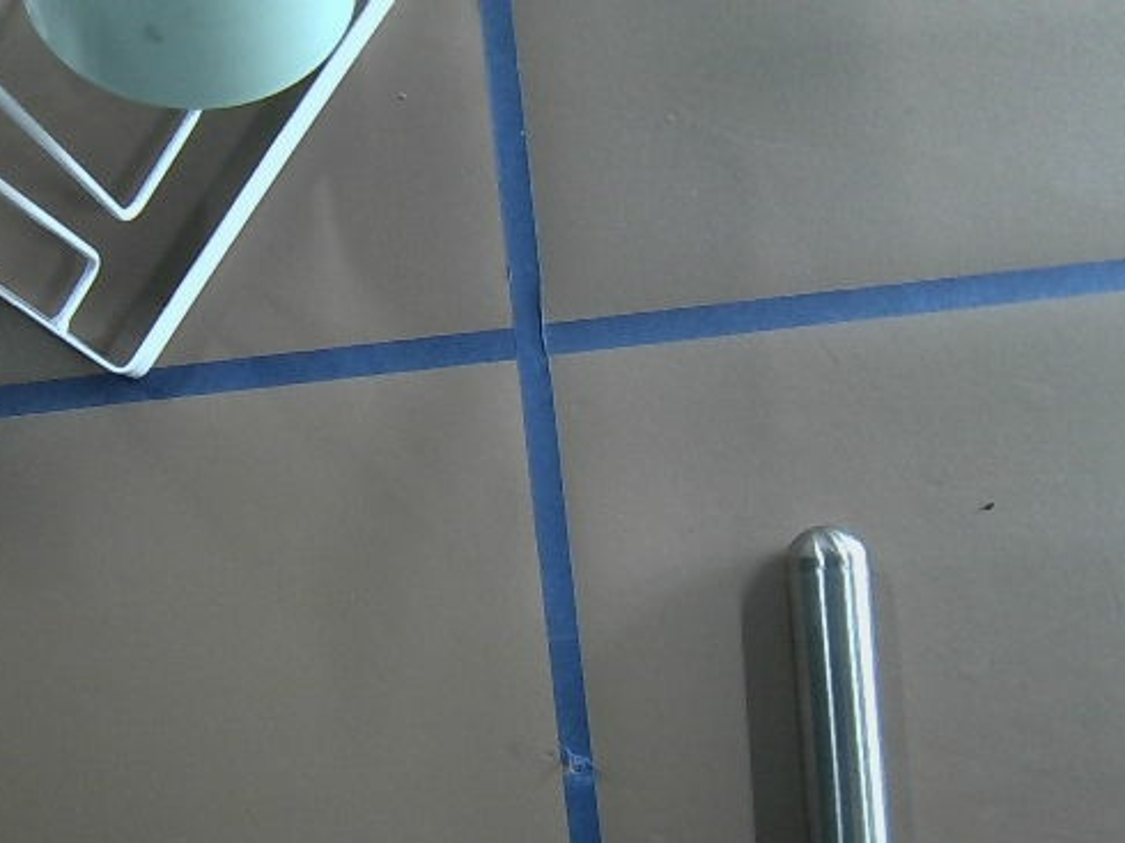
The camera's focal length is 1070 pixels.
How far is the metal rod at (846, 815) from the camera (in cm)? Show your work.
Real size ≈ 2.2 cm
Opposite edges: (812, 818), (887, 813)
Size in the image = √((887 - 812)² + (818 - 813)²) = 75 px
Depth = focal length · real size / size in the image = 1070 · 2.2 / 75 = 31.4 cm
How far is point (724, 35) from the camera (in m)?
0.328
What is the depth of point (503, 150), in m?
0.331
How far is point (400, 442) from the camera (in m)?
0.335
